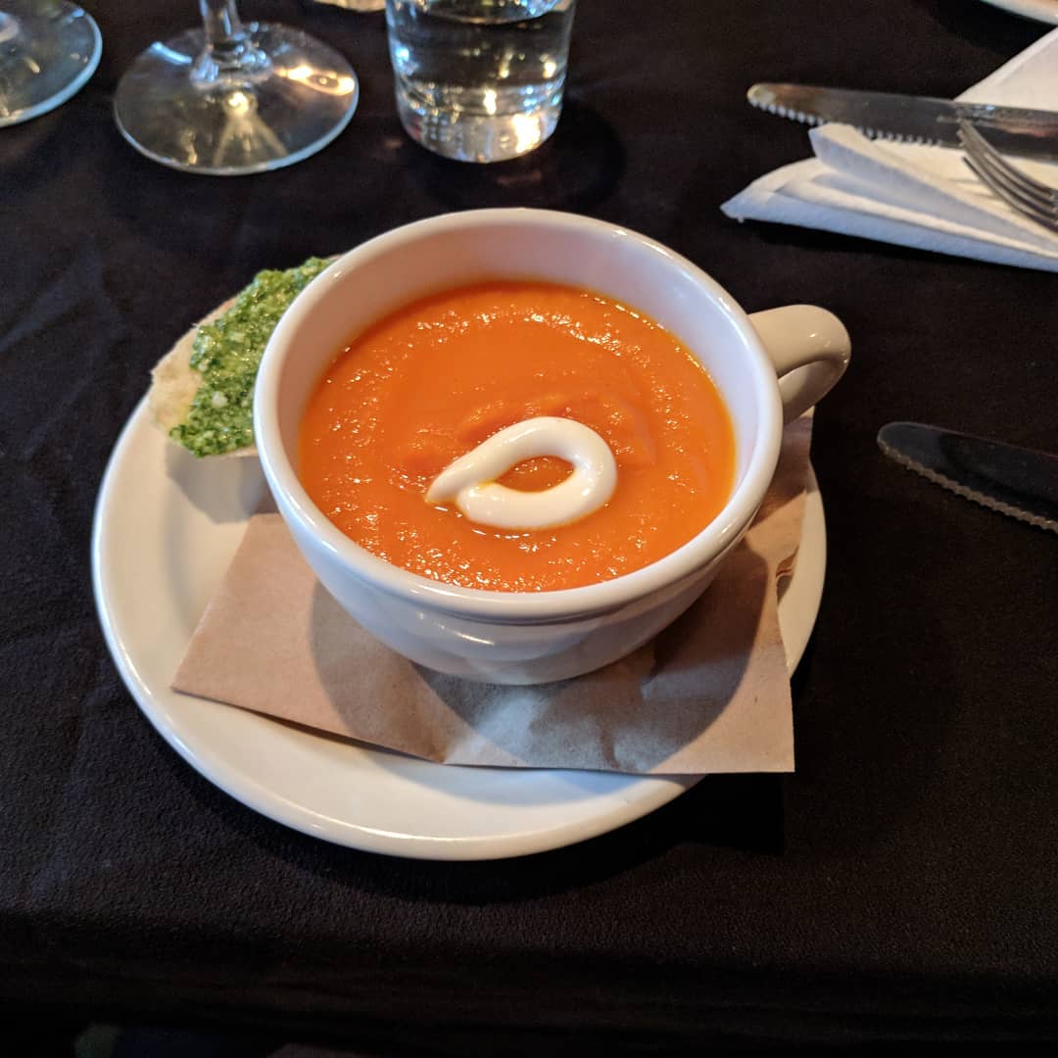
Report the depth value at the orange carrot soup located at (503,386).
32.9cm
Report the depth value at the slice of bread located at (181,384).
36.2cm
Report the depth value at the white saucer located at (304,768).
30.4cm
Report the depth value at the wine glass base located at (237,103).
49.0cm
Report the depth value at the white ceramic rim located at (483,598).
27.2cm
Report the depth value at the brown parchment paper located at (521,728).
31.0cm
